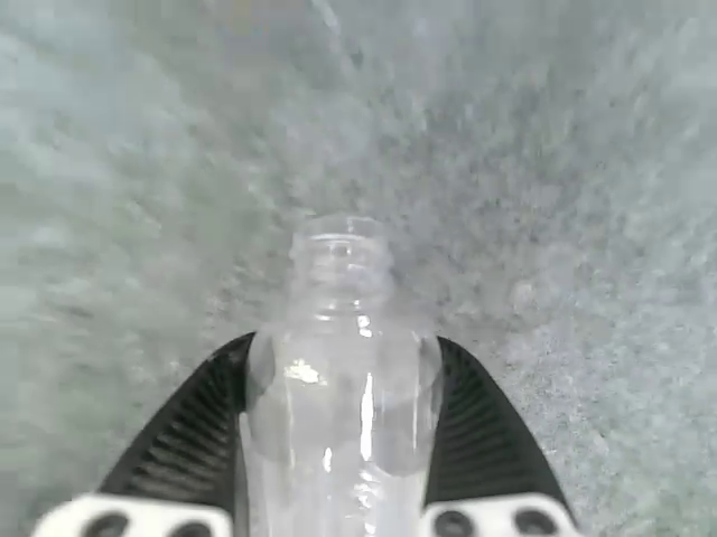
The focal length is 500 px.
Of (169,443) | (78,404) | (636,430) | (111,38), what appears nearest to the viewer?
(169,443)

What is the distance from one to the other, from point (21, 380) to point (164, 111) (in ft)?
0.328

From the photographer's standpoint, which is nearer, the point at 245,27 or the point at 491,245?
the point at 245,27

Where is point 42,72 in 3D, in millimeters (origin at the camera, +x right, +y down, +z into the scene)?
(-94, -57, 145)

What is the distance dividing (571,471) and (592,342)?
5.8 cm

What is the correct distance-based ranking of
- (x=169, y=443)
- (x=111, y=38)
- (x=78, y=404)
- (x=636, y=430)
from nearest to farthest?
1. (x=169, y=443)
2. (x=111, y=38)
3. (x=78, y=404)
4. (x=636, y=430)

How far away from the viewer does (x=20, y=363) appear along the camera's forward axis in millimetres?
164

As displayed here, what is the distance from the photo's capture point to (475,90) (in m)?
0.165

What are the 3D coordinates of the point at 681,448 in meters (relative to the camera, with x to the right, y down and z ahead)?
(0.137, 0.078, 0.221)

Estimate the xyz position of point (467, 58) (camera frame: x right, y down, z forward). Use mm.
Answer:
(32, -67, 162)

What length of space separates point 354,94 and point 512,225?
2.81 inches

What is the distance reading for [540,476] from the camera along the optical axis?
0.085m

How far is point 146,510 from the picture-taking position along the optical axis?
7.5 cm

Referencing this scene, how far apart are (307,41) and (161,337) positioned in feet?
0.348

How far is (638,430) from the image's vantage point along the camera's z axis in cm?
21.4

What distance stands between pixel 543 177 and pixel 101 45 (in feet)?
0.477

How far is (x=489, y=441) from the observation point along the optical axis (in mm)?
94

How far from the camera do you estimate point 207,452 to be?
9.1 centimetres

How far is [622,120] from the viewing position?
176mm

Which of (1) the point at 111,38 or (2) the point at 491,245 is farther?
(2) the point at 491,245

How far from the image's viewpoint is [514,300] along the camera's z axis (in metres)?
0.189

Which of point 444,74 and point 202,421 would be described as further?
point 444,74

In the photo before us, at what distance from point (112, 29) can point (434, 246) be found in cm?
11.8
